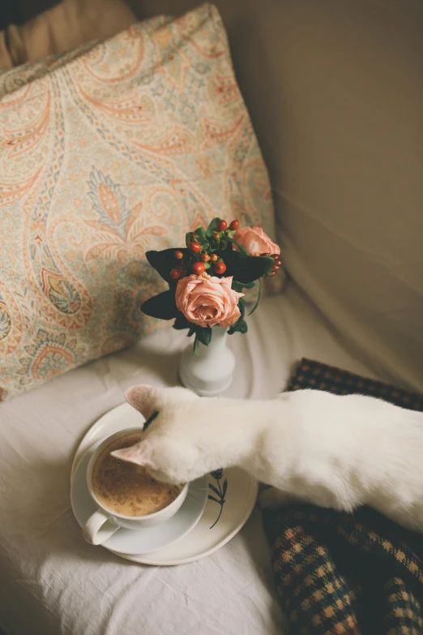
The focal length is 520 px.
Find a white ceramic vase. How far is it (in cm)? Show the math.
Location: (208, 365)
Opposite edges: (196, 392), (225, 328)
Size in the image = sqrt((225 - 196)^2 + (392 - 328)^2) = 70 px
Actual size ≈ 9.8 cm
Distance from the camera = focal length * actual size / size in the image = 520 * 9.8 / 70 = 72.8 cm
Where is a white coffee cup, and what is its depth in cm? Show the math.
Location: (113, 519)
Opposite edges: (112, 435), (125, 528)
Size in the image = sqrt((125 - 112)^2 + (528 - 435)^2) = 94 px
Actual size ≈ 10.0 cm
Distance from the camera = focal length * actual size / size in the image = 520 * 10.0 / 94 = 55.3 cm
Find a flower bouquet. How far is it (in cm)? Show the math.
Location: (212, 278)
Opposite edges: (162, 319), (264, 233)
Size in the image = sqrt((264 - 162)^2 + (319 - 233)^2) = 133 px
Actual size ≈ 16.1 cm
Distance from the camera = focal length * actual size / size in the image = 520 * 16.1 / 133 = 62.9 cm
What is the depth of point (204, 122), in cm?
76.4
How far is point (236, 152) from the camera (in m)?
0.79
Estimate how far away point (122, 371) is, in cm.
76.6
